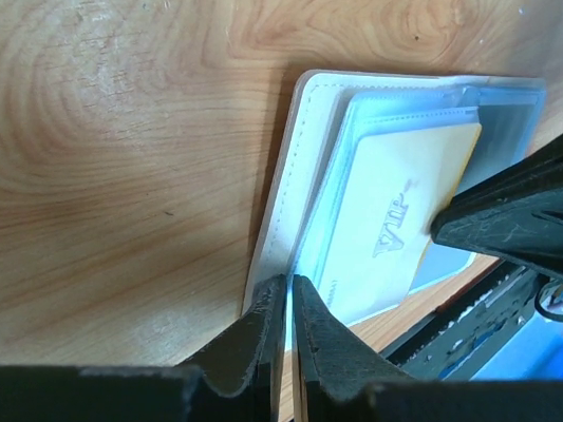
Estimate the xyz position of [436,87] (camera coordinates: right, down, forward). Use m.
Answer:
(0.051, -0.041, 0.151)

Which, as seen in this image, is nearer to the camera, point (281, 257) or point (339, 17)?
point (339, 17)

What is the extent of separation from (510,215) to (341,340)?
103 millimetres

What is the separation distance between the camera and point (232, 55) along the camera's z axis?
0.339 ft

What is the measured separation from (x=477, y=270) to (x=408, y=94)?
0.179m

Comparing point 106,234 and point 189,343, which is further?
point 189,343

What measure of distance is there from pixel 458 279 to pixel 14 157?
0.241m

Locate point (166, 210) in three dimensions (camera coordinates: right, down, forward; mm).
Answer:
(-28, 0, 111)

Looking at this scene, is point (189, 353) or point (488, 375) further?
point (488, 375)

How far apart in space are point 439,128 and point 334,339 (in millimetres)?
91

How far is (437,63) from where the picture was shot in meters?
0.154

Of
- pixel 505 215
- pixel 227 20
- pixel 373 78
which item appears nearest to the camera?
pixel 227 20

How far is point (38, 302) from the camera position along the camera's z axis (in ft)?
0.327

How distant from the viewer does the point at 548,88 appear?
22.3 cm

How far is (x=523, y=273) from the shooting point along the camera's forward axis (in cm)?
35.7

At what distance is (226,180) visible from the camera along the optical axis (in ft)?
0.390

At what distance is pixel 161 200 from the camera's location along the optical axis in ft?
0.356

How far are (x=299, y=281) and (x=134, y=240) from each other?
0.050m

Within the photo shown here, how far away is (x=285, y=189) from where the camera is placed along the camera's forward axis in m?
0.127

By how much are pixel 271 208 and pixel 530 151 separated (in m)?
0.183

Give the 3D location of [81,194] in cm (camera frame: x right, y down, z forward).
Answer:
(-4.1, -0.3, 9.5)

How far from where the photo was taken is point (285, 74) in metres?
0.116

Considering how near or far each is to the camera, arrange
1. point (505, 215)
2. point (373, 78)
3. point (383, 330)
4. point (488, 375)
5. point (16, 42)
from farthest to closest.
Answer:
point (488, 375), point (383, 330), point (505, 215), point (373, 78), point (16, 42)
